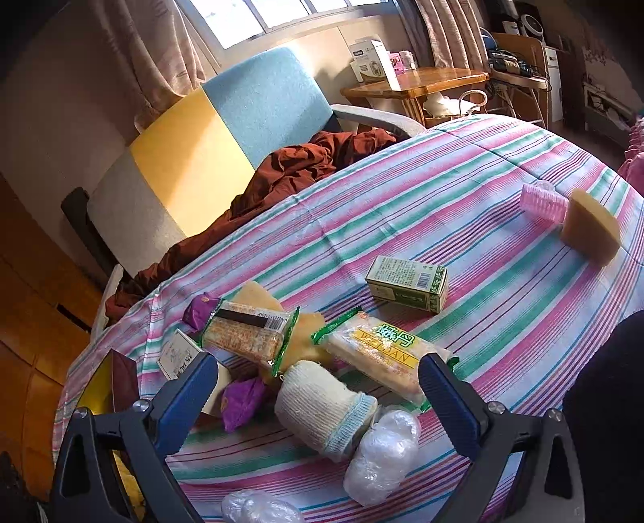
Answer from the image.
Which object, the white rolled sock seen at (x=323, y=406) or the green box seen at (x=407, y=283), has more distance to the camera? Of the white rolled sock seen at (x=323, y=406) and the green box seen at (x=407, y=283), the more remote from the camera is the green box.
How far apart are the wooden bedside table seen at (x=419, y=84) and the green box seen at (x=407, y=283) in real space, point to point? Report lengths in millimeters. Taking depth into account, the wooden bedside table seen at (x=419, y=84) and the green box seen at (x=407, y=283) are 850 mm apart.
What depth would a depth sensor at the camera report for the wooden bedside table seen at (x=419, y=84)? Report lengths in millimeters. The wooden bedside table seen at (x=419, y=84) lies at roughly 605 mm from the camera.
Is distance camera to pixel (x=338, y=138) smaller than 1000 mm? Yes.
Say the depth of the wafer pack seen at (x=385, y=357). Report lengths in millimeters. The camera sees the wafer pack seen at (x=385, y=357) at a depth of 167 mm.
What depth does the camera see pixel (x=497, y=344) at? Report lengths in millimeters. From the viewpoint of this photo, pixel (x=497, y=344) is 157 mm away.
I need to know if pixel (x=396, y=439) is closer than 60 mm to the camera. No.
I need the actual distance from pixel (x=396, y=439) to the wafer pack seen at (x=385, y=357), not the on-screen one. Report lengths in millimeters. Measured point to point, pixel (x=396, y=439) and the wafer pack seen at (x=385, y=357) are 60 mm apart.
